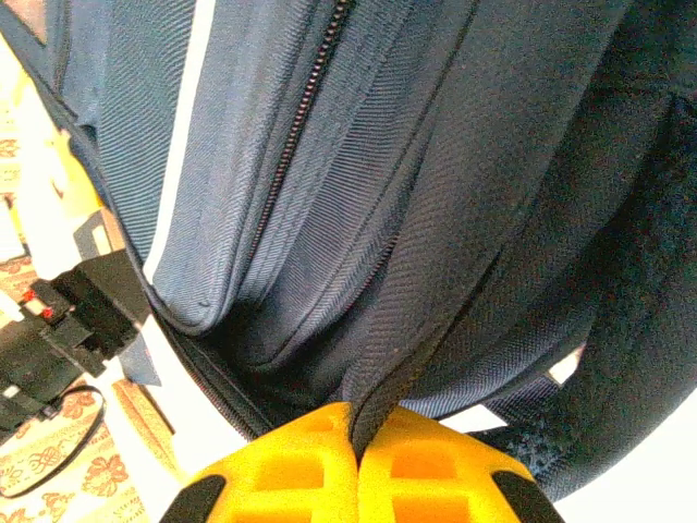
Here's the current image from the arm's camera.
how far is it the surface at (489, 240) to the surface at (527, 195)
~0.4 in
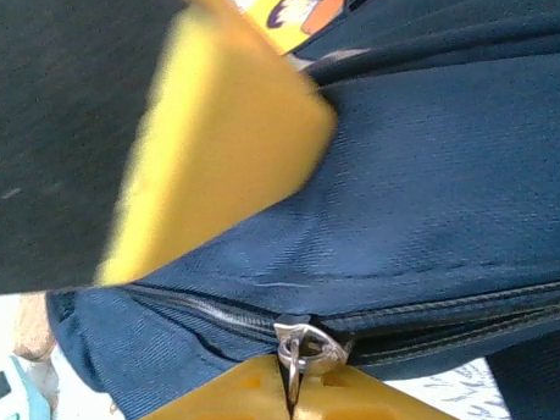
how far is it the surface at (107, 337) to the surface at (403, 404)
~3.7 in
